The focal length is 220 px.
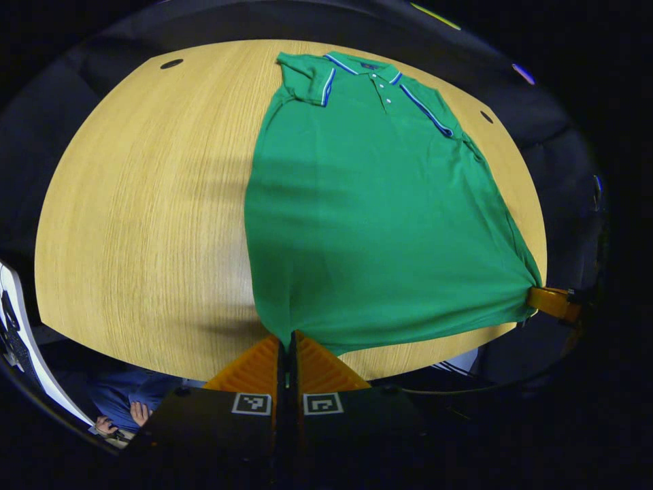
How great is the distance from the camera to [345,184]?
0.219 m

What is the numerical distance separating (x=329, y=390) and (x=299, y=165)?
0.713ft

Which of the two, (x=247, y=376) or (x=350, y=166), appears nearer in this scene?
(x=247, y=376)

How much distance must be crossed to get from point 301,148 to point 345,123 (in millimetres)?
76

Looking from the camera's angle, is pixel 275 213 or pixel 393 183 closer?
pixel 275 213

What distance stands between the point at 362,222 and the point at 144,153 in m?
0.299

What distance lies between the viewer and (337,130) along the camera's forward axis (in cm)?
23.0

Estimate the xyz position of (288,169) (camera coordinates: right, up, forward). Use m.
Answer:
(-0.037, 0.088, 0.210)

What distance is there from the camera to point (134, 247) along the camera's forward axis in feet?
0.579

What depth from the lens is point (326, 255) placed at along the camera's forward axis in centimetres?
20.2

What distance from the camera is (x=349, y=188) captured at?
21.9 centimetres

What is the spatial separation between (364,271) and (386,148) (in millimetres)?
169

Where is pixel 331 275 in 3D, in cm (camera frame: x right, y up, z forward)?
(0.5, -3.2, 19.9)

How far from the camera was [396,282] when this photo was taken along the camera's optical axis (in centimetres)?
20.8

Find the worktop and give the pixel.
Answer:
(143,218)

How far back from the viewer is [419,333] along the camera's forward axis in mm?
203

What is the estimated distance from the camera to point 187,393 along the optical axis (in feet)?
0.175
